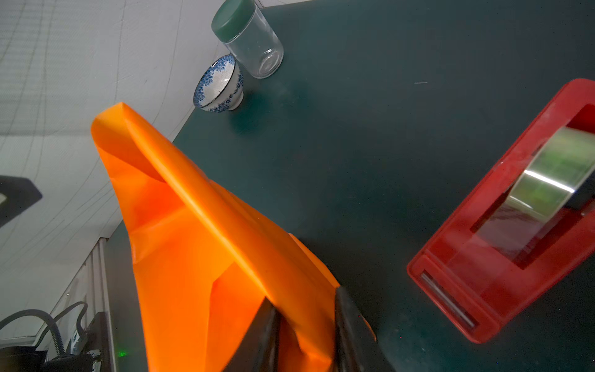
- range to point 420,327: 16.7 centimeters
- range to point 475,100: 20.7 centimeters
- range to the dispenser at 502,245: 11.6 centimeters
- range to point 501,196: 12.6 centimeters
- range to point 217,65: 44.0 centimeters
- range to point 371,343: 6.5 centimeters
